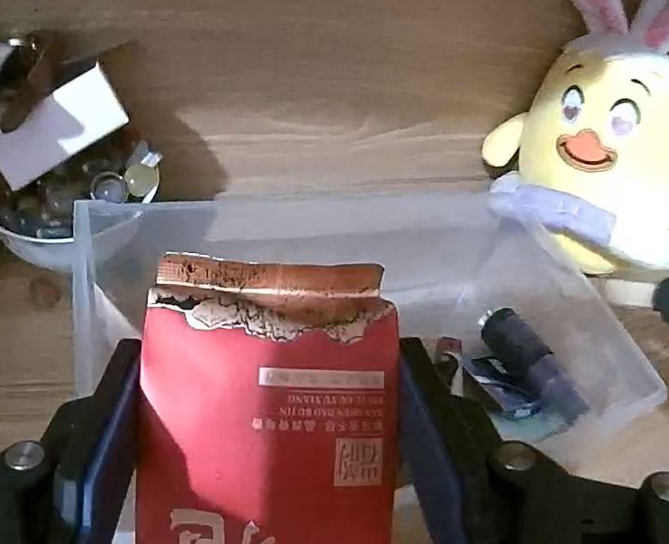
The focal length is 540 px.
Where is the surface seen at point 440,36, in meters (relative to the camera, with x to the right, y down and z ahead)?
(0.081, -0.169, 0.365)

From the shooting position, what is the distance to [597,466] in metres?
0.282

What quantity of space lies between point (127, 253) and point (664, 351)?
15.29 inches

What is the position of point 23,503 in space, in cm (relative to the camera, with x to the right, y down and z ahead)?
(-4.4, 3.6, 6.5)

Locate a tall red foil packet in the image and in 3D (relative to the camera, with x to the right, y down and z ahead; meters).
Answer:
(264,492), at (-0.013, 0.045, 0.103)

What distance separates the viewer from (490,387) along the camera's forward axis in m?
0.288

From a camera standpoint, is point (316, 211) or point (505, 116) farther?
point (505, 116)

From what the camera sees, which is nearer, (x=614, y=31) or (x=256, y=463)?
(x=256, y=463)

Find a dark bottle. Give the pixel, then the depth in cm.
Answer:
(529, 351), 29.5 cm

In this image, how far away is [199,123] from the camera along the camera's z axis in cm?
34.6

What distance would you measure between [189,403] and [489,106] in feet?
1.303

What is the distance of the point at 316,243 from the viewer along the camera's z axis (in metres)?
0.296

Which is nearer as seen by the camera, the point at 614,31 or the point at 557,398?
the point at 557,398

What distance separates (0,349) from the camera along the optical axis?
0.809ft

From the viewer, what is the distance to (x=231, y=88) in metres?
0.337

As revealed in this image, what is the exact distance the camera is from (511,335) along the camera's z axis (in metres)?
0.306

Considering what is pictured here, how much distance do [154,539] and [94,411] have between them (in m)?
0.032

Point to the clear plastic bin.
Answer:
(361, 227)

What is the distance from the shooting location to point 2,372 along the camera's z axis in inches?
9.36

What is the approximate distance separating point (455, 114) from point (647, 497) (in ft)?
1.273
